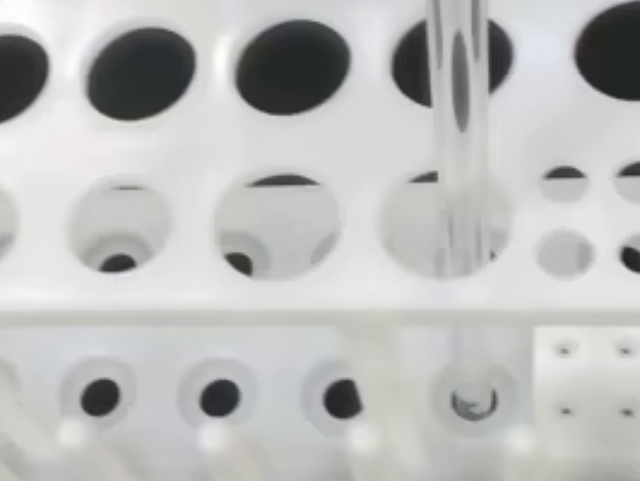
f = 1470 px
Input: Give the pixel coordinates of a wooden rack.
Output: I'd need a view that shows the wooden rack, and this one doesn't.
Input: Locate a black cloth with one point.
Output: I can't spot any black cloth.
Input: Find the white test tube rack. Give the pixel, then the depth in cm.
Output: x=215, y=263, 25.0 cm
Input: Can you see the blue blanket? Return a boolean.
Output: False
